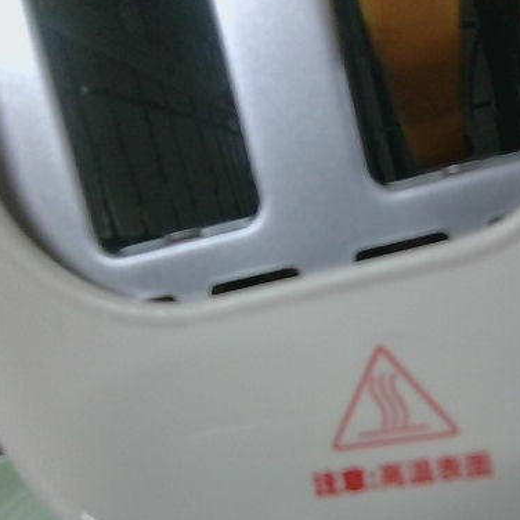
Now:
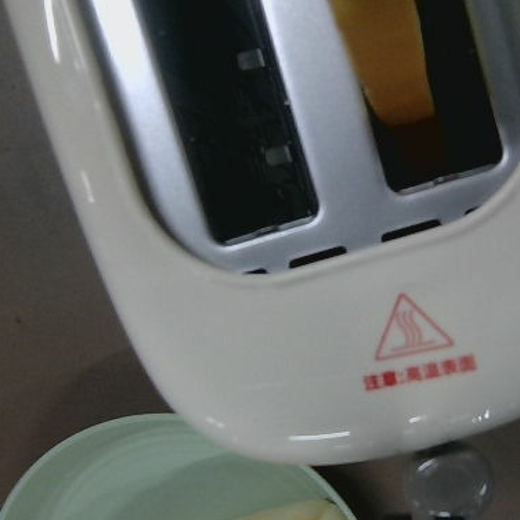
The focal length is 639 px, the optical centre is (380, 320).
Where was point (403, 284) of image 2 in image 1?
[383, 331]
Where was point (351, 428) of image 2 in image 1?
out of view
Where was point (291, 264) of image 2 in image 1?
[214, 291]
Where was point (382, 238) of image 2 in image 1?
[356, 257]
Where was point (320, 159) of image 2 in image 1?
[264, 129]
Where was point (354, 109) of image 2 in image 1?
[320, 51]
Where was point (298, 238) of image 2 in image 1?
[226, 250]
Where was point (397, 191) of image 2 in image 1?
[384, 184]
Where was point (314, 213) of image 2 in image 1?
[253, 213]
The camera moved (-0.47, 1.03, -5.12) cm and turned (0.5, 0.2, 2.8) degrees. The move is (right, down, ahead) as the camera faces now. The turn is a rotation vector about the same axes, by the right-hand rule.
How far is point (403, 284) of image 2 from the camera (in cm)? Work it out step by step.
In image 1: (383, 331)
Lens distortion: small
Without the rotation = (383, 331) rotated by (-0.5, -0.2, -2.8) degrees = (381, 336)
Disparity in y = 336 - 284 = 52 px
Pixels from centre = 336 - 320 = 16 px
Depth = (focal length · move down - pixels from centre · move ahead) / disparity = (639 · 1.03 - 16 · (-5.12)) / 52 = (658.17 - (-81.92)) / 52 = 740.09 / 52 = 14.2 cm
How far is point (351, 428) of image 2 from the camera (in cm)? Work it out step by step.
In image 1: out of view, so can't triangulate
Depth ≈ 14.5 cm
